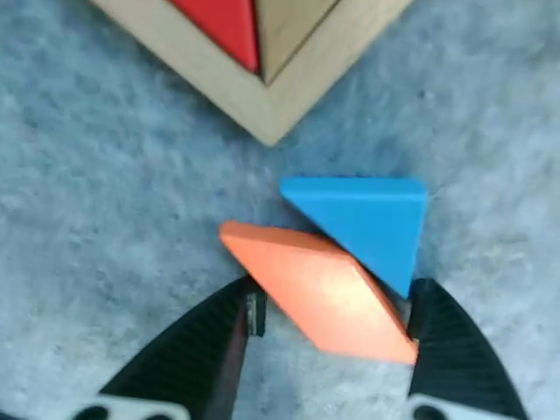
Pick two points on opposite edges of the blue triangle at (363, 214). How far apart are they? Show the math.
Real size ≈ 2.1 cm
Opposite edges: (340, 243), (395, 178)
Size in the image = √((395 − 340)² + (243 − 178)²) = 85 px
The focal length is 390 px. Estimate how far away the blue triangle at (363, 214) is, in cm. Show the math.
Depth = focal length × real size / size in the image = 390 × 2.1 / 85 = 9.6 cm
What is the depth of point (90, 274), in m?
0.117
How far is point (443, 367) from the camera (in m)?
0.085
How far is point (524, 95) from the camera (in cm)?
8.7
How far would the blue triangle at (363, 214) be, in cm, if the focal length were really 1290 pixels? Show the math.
Depth = focal length × real size / size in the image = 1290 × 2.1 / 85 = 31.9 cm
